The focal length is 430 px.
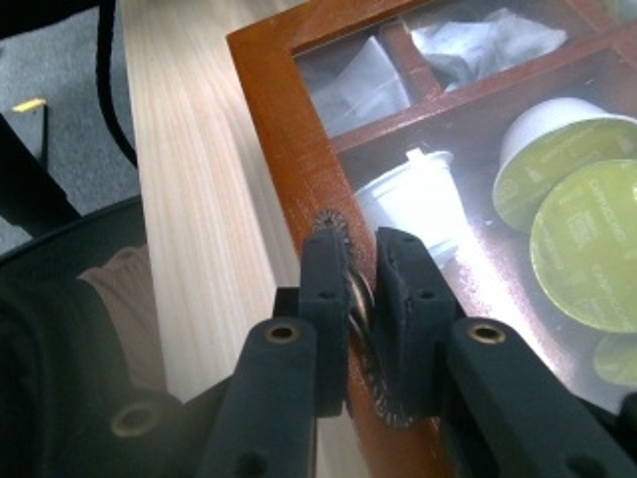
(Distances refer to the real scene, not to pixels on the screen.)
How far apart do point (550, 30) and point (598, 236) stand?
85 millimetres

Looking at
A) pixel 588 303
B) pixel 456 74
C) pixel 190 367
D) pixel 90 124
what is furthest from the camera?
pixel 90 124

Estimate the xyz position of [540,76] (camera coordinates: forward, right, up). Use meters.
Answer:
(0.149, 0.077, 0.056)

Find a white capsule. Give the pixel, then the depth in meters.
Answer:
(411, 196), 0.145 meters

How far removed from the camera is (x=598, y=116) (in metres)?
0.14

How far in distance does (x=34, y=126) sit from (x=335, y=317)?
5.263 feet

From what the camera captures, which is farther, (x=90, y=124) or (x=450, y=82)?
(x=90, y=124)

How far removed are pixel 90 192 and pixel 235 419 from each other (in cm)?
130.8

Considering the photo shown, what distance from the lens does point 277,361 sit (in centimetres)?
6.4

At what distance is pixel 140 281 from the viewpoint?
300 millimetres

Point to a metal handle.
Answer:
(357, 299)

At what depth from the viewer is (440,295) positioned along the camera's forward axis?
79mm

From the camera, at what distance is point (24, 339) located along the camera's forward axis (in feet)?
0.86

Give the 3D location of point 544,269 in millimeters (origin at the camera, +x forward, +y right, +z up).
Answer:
(141, 74, -10)

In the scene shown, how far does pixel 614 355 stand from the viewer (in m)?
0.12

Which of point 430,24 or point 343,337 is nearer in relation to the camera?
point 343,337

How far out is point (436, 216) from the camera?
0.14 m

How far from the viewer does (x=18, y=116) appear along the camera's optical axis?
1397mm

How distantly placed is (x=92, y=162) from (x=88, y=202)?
136 mm
